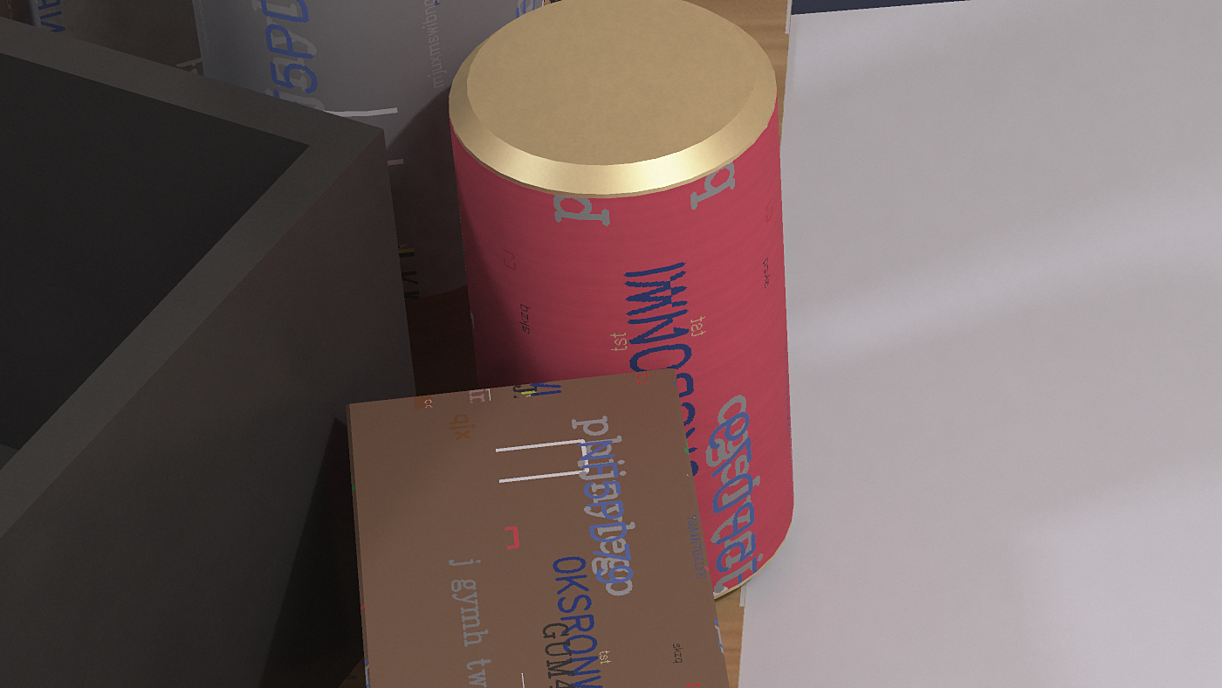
The vector from the can at pixel column 637, row 235 to the point at column 1182, row 618 has a length of 6.1 inches.
The distance between the lens and the can at pixel column 637, row 235 is 30.1 inches.
Along the camera's viewing axis, the point at column 1182, row 618 is 32.6 inches out.
The point at column 669, row 37 and the point at column 389, row 510 sit about 4.5 inches from each other.
The real-world distance between the point at column 57, row 400 and the point at column 322, row 627 is approximately 3.8 inches.
